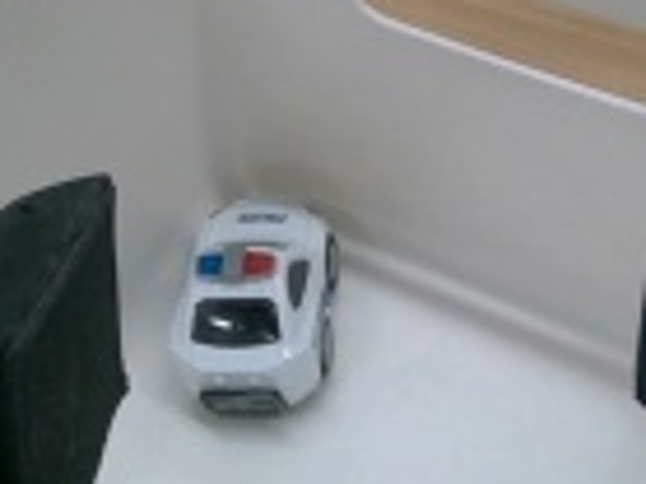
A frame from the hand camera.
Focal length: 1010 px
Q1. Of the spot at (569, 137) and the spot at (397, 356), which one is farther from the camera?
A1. The spot at (397, 356)

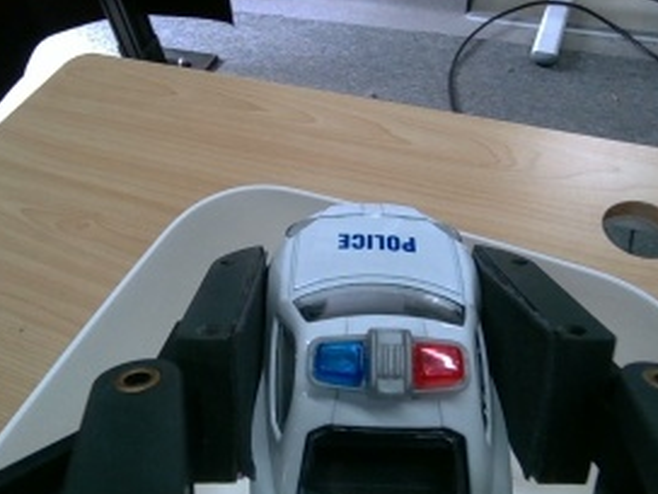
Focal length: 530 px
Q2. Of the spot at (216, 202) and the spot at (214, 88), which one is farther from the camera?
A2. The spot at (214, 88)

